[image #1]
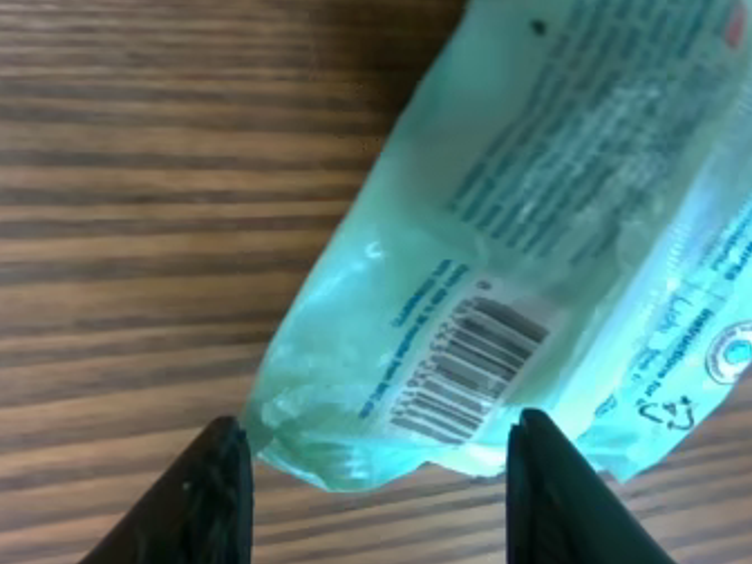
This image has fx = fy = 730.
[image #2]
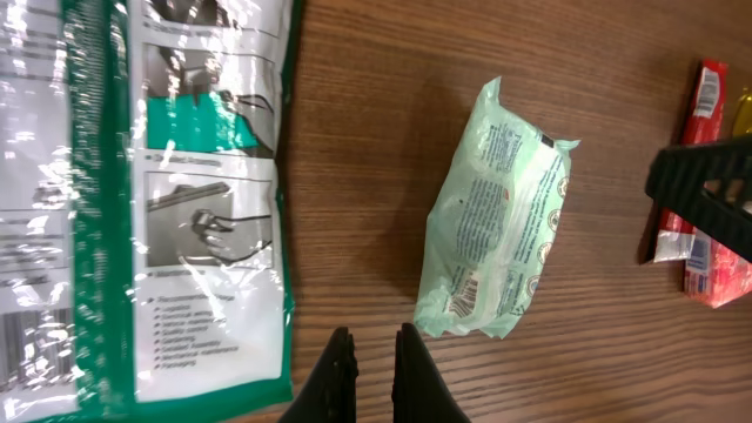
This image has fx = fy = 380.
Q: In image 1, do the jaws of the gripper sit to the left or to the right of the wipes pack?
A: Left
